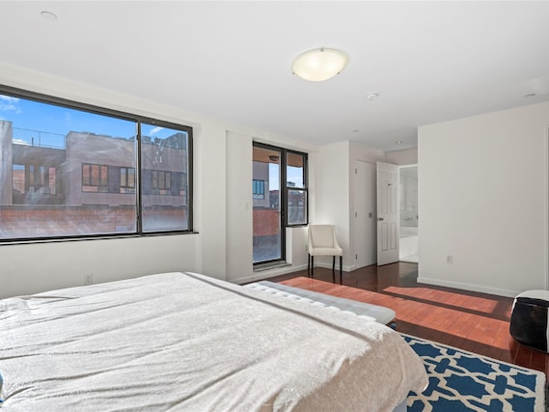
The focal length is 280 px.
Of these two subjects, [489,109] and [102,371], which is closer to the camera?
[102,371]

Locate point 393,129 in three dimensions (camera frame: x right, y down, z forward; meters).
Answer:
(1.95, -1.26, 4.78)

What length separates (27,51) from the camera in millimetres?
2293

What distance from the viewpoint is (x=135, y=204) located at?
3.56 metres

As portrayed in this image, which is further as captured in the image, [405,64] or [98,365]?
[405,64]

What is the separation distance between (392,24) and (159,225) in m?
3.35

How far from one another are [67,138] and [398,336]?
363 centimetres

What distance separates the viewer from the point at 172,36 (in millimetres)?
2139

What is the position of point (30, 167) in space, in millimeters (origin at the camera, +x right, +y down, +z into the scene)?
(-2516, -398, 2809)

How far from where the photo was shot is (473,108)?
152 inches

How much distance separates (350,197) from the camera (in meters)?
5.52

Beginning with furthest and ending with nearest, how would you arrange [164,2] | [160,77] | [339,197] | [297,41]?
[339,197]
[160,77]
[297,41]
[164,2]

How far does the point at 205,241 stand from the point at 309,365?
3.15 metres

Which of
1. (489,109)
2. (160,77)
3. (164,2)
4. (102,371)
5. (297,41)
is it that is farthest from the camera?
(489,109)

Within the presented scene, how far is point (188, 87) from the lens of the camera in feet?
9.98

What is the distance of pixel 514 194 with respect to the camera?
12.8ft

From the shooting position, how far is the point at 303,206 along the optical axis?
5954 millimetres

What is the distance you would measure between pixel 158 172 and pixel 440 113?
13.0 feet

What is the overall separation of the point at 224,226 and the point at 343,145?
290cm

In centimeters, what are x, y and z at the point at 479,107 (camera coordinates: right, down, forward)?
(266, -128, 381)

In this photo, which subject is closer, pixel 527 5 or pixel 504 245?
pixel 527 5

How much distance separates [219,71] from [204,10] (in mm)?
837

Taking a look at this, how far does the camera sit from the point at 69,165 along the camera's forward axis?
3066mm
